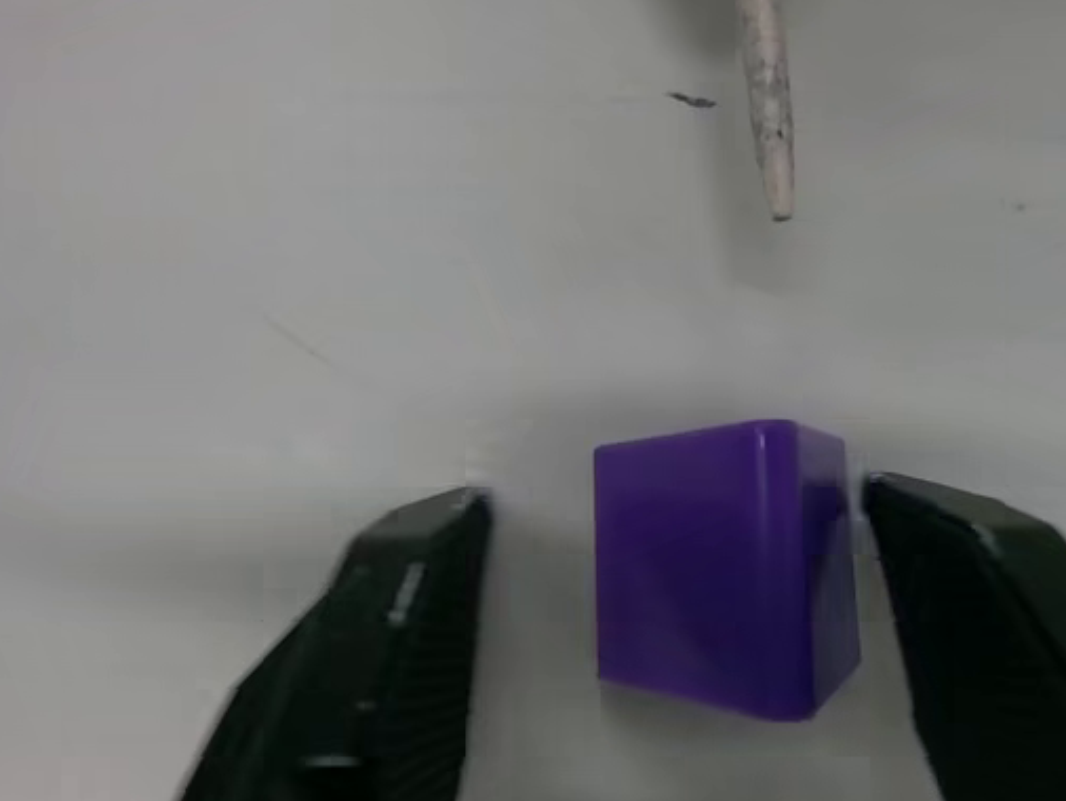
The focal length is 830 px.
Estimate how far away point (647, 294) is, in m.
0.107
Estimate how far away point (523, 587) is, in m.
0.101
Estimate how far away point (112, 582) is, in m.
0.101
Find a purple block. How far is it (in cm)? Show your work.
Position in the image: (723, 557)
Opposite edges: (722, 426), (730, 706)
Apparent size = √((730 − 722)² + (706 − 426)²) = 280 px
Physical size ≈ 2.9 cm
Distance from the camera = focal length × physical size ÷ apparent size = 830 × 2.9 ÷ 280 = 8.6 cm
